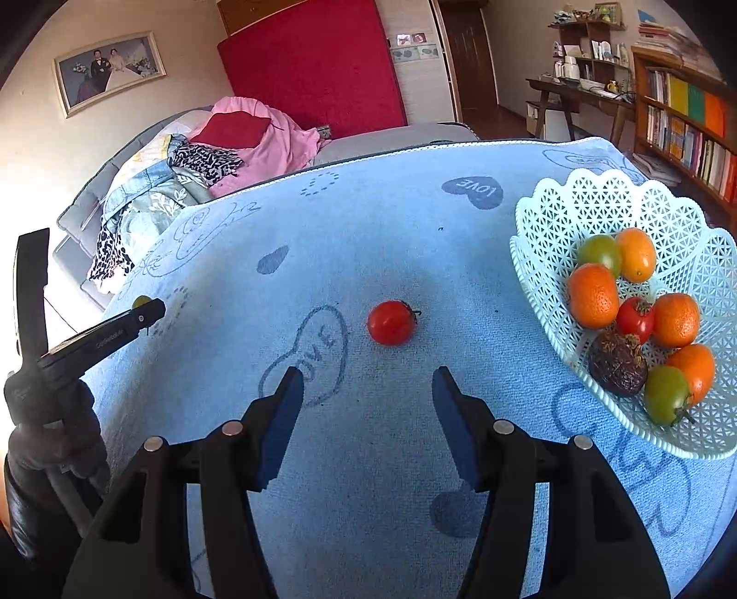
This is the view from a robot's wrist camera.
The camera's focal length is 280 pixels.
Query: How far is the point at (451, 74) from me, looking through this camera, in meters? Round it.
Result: 2.24 m.
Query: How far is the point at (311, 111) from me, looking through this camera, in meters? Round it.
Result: 2.45 m.
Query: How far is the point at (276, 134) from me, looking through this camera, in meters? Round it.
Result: 1.49 m.
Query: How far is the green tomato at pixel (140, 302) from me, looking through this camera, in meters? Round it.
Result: 0.20 m.
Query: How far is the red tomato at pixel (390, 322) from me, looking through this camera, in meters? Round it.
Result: 0.16 m.
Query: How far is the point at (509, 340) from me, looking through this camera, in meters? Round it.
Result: 0.15 m.
